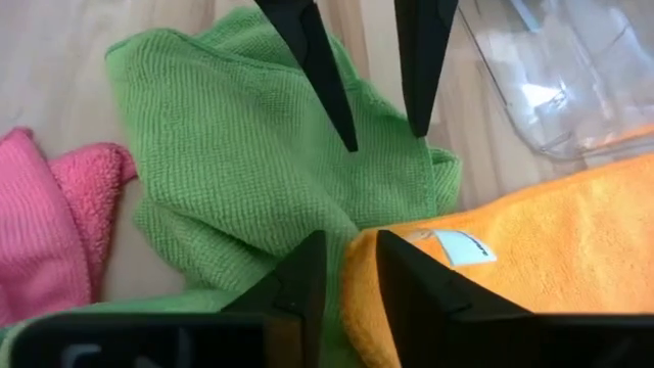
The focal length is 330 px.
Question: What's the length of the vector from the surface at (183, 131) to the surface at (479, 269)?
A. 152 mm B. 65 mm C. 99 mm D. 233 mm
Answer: A.

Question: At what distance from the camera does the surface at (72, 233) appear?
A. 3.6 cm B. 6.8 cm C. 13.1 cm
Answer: C.

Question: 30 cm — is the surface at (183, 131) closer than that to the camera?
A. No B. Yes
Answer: B.

